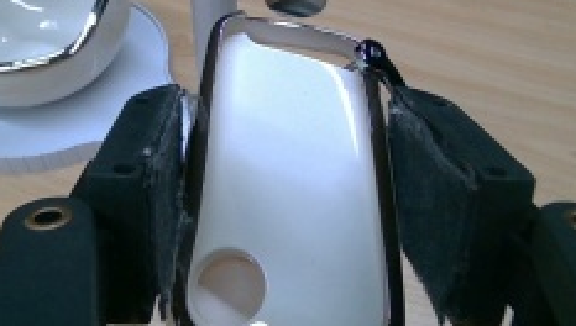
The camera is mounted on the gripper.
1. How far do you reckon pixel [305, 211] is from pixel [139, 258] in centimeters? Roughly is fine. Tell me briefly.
Best guess: 3 cm.
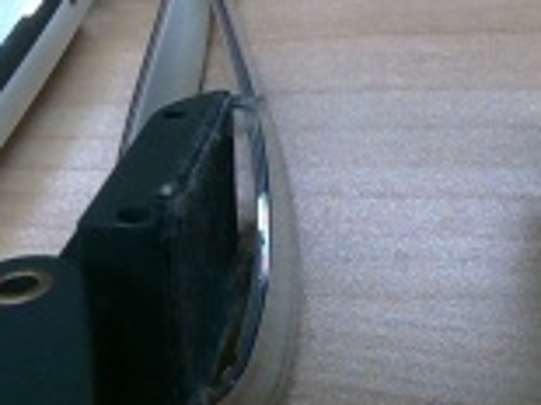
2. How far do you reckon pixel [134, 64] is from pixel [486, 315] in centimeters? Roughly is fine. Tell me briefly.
Best guess: 7 cm.
